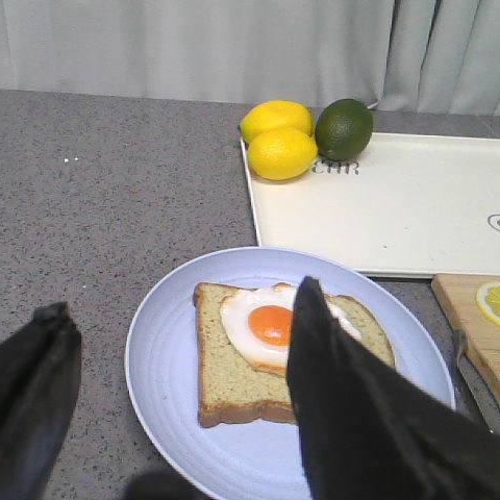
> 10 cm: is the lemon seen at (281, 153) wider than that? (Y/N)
N
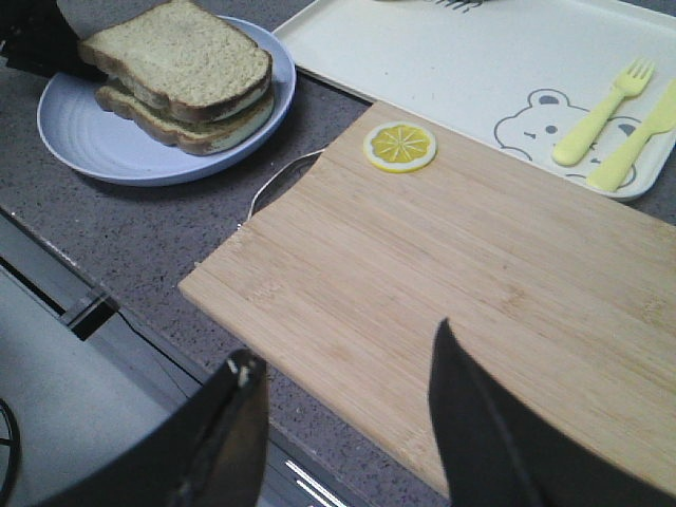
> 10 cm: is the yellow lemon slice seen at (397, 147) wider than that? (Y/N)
N
